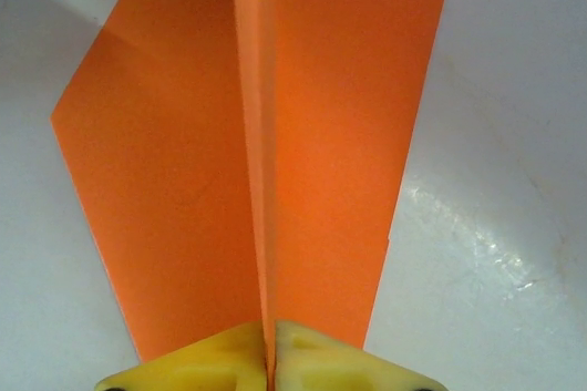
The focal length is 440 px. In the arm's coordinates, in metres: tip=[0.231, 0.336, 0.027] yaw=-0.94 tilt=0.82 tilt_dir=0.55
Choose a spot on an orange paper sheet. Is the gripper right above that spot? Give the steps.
Orange paper sheet: pixel (234, 116)
Where the gripper would land: (265, 344)
Error right in the image ≈ -0.010 m
Error up in the image ≈ 0.061 m
Image right, in the arm's axes = (cos(yaw), sin(yaw)) = (cos(-0.94), sin(-0.94)) = (0.590, -0.808)
Image up, in the arm's axes = (-sin(yaw), cos(yaw)) = (0.808, 0.590)
Move = error right × image right + error up × image up = -0.010 × (0.590, -0.808) + 0.061 × (0.808, 0.590) = (0.043, 0.044) m
Goal = tip + move = (0.231, 0.336) + (0.043, 0.044) = (0.274, 0.380) m
Distance to move = √(0.043² + 0.044²) = 0.062 m
Lined up (within 0.02 m)? 0.062 ≥ 0.02, so no
